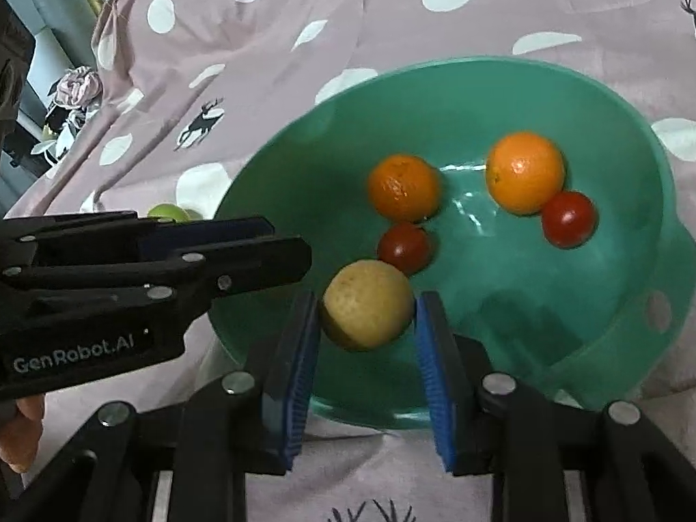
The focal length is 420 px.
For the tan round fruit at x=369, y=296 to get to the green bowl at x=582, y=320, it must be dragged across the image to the right.
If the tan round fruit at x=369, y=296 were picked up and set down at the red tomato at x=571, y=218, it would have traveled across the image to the right.
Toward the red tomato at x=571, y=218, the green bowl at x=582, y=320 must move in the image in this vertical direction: up.
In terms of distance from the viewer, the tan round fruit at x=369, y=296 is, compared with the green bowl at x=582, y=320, closer.
